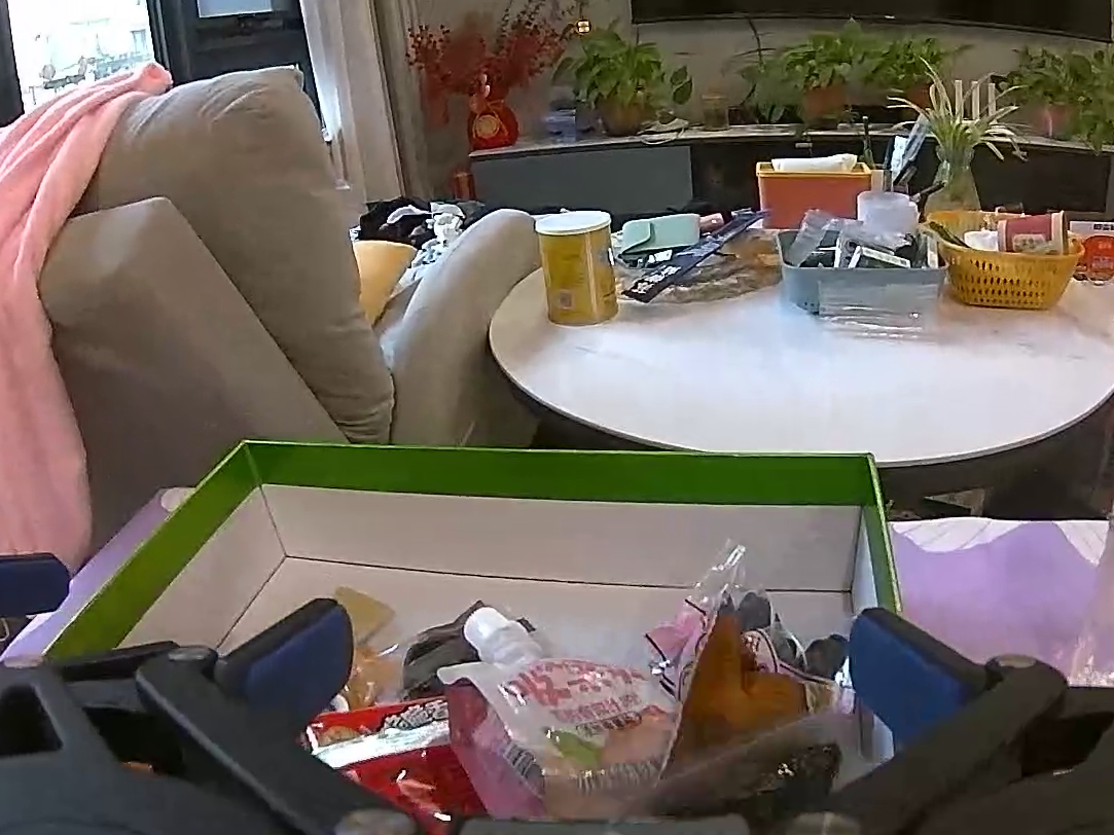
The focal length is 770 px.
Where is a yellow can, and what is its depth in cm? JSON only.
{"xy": [578, 268], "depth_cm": 84.3}
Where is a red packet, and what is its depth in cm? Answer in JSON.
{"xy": [398, 752], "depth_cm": 20.7}
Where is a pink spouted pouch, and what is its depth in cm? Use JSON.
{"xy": [573, 716], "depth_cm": 19.7}
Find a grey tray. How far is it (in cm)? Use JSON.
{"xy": [861, 279], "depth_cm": 76.1}
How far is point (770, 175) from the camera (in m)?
1.073
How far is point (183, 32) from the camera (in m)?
1.483
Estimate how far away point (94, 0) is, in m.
1.229
